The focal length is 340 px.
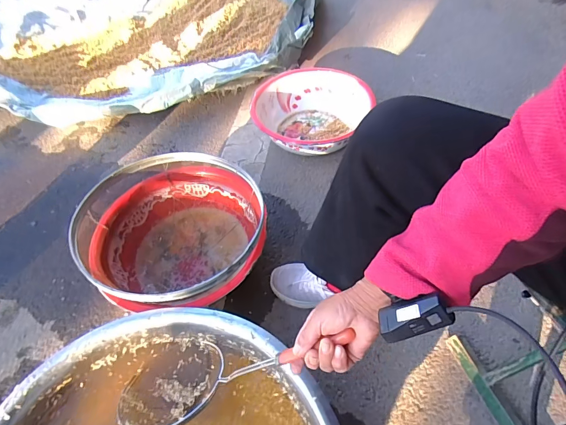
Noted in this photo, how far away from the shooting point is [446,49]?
1.281 meters

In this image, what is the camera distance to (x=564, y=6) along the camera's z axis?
1.414 m

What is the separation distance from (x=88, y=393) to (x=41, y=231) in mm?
530

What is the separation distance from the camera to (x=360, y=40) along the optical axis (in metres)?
1.374

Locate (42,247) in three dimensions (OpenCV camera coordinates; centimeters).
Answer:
(-62.4, 9.2, 88.6)

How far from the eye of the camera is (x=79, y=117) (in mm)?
1156

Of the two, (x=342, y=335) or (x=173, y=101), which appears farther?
(x=173, y=101)

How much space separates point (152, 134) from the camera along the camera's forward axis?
111.2 centimetres

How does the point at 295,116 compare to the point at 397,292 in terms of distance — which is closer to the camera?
the point at 397,292

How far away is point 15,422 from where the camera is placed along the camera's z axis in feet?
1.698

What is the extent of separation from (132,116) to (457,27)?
4.303ft

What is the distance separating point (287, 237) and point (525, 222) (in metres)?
0.619

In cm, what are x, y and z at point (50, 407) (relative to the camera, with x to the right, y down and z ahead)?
(-37.7, 31.5, 55.2)

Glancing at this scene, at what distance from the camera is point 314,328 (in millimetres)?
417

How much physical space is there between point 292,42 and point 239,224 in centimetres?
74.2

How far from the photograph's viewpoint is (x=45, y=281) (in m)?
0.829

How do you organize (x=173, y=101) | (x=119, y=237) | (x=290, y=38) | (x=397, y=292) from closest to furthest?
1. (x=397, y=292)
2. (x=119, y=237)
3. (x=173, y=101)
4. (x=290, y=38)

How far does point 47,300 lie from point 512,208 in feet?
3.034

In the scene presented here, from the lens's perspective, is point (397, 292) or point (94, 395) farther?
point (94, 395)

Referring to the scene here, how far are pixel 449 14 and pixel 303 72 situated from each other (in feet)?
2.774

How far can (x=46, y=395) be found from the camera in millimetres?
550

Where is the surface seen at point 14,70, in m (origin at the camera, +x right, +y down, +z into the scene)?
(-1.041, -0.550, 1.325)

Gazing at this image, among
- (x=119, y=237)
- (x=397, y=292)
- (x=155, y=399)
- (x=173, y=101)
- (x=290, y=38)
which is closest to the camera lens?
(x=397, y=292)
